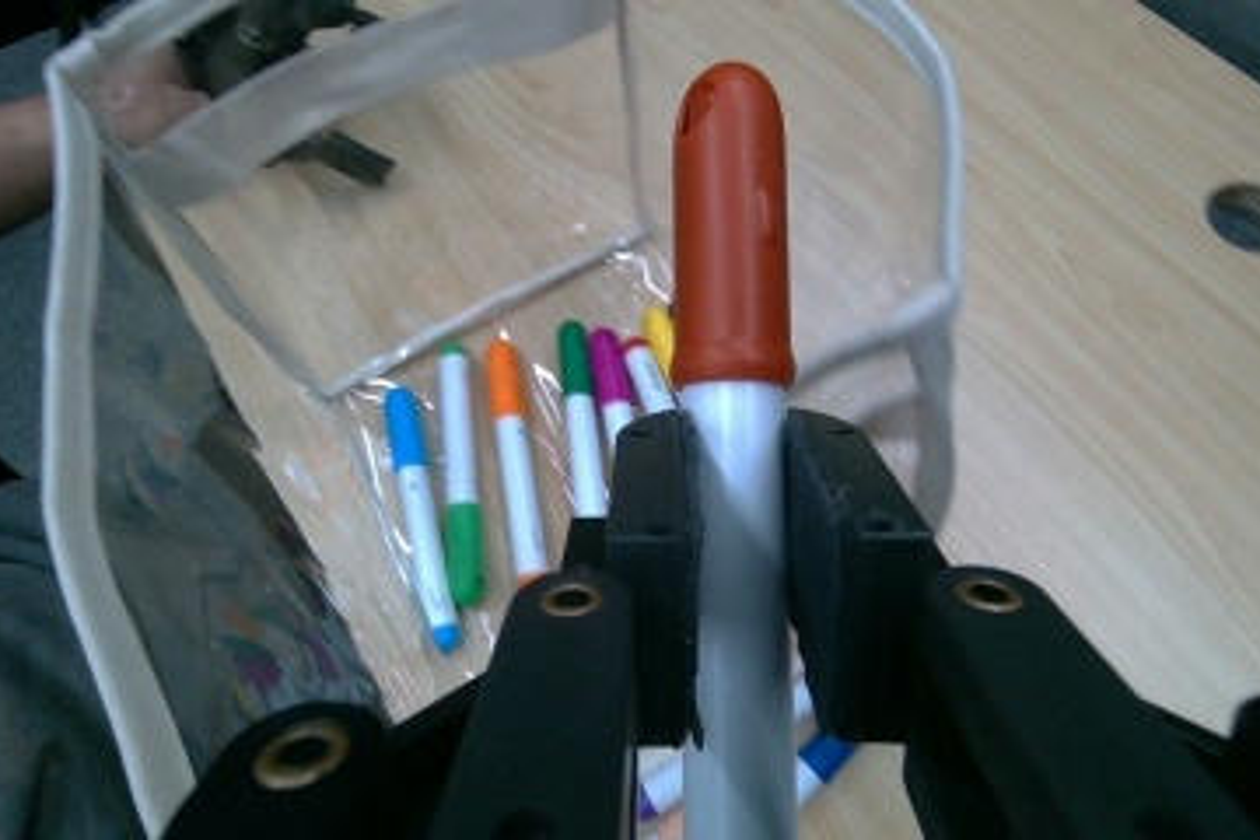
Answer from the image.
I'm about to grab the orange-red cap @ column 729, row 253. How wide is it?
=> 1.9 cm
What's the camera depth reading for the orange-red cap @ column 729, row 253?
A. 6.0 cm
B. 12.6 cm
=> B. 12.6 cm
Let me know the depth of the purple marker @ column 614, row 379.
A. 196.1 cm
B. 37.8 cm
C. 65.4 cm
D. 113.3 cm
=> B. 37.8 cm
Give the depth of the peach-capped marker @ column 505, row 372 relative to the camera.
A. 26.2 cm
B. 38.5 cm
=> B. 38.5 cm
